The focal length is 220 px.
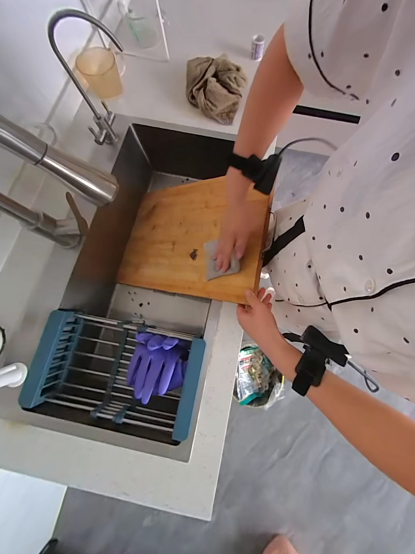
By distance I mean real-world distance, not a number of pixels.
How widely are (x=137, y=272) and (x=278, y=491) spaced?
3.897 ft

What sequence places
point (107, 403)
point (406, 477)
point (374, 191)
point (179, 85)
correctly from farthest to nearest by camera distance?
point (179, 85) > point (107, 403) > point (406, 477) > point (374, 191)

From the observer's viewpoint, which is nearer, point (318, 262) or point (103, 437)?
point (318, 262)

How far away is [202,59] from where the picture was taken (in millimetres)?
549

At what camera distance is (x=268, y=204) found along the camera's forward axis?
46.2cm

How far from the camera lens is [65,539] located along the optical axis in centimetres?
114.0

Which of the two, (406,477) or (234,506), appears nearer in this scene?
(406,477)

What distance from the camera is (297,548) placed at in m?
1.050

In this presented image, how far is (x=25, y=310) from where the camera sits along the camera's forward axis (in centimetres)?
56.7

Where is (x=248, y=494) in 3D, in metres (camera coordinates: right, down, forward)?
(0.198, 0.954, 1.112)

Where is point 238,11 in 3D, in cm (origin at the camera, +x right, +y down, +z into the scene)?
(11.2, -94.7, 68.1)

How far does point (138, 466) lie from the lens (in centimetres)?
48.8

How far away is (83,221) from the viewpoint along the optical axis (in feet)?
1.619

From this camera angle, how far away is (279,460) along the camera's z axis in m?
1.129

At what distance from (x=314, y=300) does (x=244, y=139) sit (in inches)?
11.15

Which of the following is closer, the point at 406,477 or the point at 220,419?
the point at 406,477

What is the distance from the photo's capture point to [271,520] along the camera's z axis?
1.085 metres

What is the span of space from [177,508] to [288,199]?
1.293m

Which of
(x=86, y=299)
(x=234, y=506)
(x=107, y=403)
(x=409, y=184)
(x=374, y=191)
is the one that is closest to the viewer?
(x=409, y=184)

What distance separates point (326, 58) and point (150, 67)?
2.222 feet

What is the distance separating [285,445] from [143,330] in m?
1.040

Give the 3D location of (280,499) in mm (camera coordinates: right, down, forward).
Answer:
(340, 973, 1096)

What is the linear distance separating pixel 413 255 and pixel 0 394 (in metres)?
0.728
